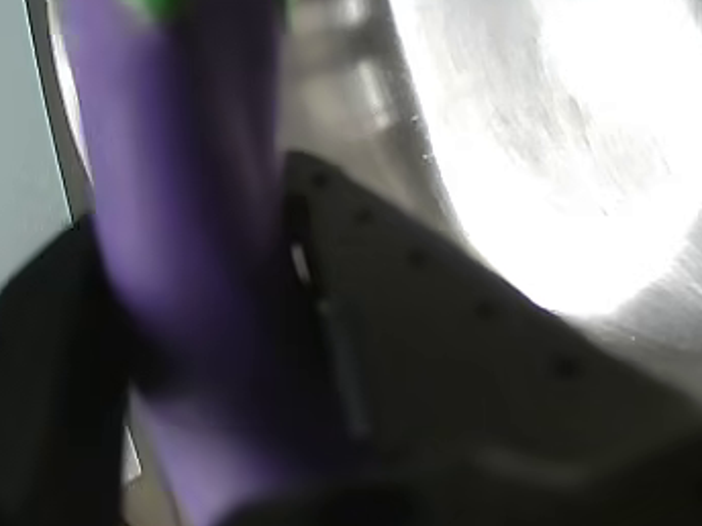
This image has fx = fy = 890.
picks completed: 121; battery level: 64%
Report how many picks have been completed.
121 picks have been completed.

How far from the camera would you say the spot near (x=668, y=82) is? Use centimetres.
20.6 centimeters

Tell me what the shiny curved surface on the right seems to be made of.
It seems to be made of shiny metal, possibly stainless steel.

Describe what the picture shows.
A blurry close-up shows a purple object with a bit of green at the top between dark gripper fingers, with a shiny silver metal surface behind it.

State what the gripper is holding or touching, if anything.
The gripper appears to be holding a long purple object with some green at its top end.

